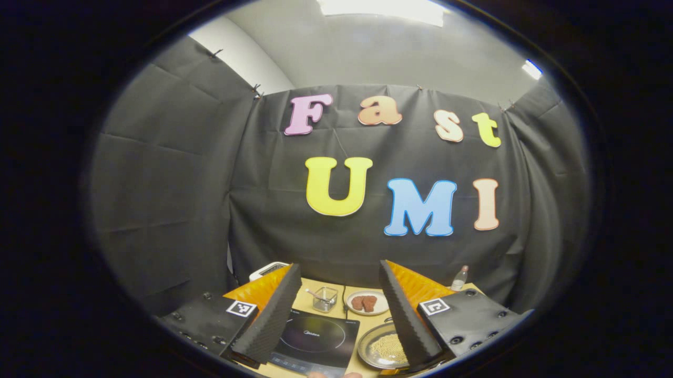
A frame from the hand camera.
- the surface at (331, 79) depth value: 2201 mm
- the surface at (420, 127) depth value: 827 mm
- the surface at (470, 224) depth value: 670 mm
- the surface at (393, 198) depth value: 778 mm
